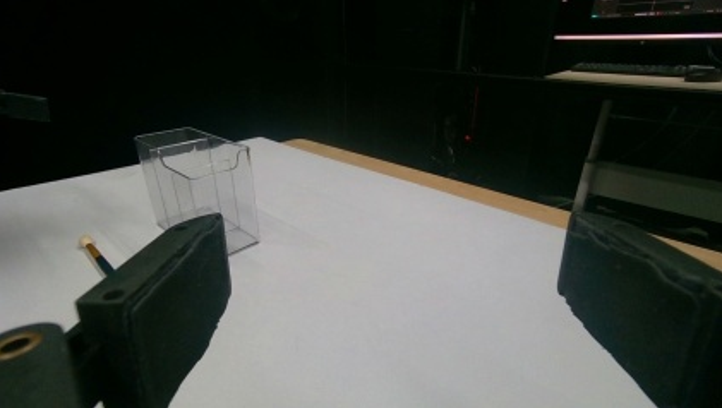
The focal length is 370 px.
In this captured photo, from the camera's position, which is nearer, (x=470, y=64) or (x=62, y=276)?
(x=62, y=276)

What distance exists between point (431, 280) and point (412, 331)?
0.07 meters

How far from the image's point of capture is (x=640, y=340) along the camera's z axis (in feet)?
0.21

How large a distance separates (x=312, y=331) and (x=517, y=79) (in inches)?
42.86

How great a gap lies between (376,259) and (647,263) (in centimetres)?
30.3

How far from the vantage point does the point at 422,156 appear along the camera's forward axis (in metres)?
1.71

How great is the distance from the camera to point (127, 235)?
399 mm

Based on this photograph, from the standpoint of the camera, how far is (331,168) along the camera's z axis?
23.46 inches

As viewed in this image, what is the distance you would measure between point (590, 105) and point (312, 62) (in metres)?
1.37

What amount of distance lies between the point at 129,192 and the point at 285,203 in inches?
8.59

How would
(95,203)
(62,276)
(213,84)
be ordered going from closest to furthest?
(62,276), (95,203), (213,84)

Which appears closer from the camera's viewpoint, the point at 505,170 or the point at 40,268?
the point at 40,268

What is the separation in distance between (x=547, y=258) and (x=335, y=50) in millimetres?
1307

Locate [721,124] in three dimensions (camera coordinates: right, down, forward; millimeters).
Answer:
(1437, -319, 1480)

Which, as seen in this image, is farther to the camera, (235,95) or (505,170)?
(505,170)

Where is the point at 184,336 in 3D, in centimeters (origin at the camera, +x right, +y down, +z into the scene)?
(-3.4, 2.5, 7.1)

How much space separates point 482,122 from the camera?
194.7cm

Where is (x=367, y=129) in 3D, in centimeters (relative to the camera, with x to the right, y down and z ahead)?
(3.1, -33.1, 165.5)

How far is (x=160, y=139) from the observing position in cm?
39.4

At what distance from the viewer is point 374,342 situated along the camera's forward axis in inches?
10.44

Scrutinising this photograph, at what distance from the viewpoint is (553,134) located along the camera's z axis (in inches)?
76.60

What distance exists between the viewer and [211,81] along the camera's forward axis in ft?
3.52

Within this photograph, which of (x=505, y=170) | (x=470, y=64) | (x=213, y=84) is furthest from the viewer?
(x=470, y=64)
